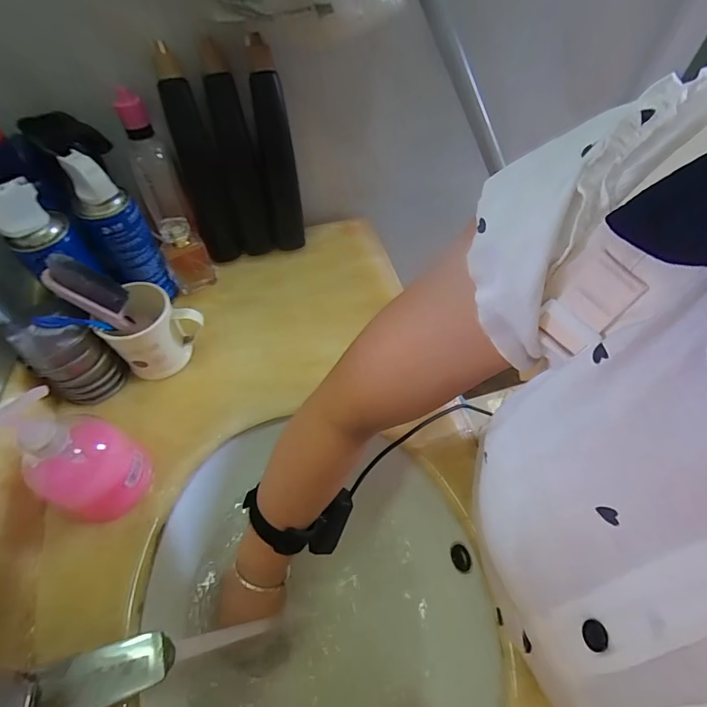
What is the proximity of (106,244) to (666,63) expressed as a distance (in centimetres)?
85.0

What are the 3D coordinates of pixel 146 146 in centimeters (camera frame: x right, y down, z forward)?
(-25.2, -25.2, 49.3)

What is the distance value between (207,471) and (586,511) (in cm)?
43.7

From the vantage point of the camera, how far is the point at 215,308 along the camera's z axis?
573 millimetres

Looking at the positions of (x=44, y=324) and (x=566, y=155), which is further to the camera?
(x=44, y=324)

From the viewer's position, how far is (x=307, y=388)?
0.51 metres

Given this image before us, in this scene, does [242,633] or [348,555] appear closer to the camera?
[242,633]

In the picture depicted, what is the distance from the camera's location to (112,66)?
0.42m

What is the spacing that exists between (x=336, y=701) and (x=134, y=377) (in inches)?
16.74

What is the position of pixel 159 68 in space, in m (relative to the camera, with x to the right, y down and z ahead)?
(-0.215, -0.316, 0.448)

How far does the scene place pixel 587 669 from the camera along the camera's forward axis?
7.32 inches

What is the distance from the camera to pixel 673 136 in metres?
0.17

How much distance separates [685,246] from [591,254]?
3.9 cm

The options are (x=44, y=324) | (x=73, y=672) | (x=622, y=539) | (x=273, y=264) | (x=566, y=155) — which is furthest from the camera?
(x=273, y=264)

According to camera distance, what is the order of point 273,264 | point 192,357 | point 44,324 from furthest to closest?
1. point 273,264
2. point 192,357
3. point 44,324

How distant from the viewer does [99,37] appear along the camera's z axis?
1.301ft

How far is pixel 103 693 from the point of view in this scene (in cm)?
28.0

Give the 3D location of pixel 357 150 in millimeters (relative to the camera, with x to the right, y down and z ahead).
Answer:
(6, -287, 571)

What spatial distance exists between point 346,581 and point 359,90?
1.934 feet

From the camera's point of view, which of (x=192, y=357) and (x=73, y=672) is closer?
(x=73, y=672)

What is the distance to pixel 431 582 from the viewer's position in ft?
1.59

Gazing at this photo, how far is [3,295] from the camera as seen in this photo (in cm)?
45.6

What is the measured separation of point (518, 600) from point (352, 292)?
0.45 meters
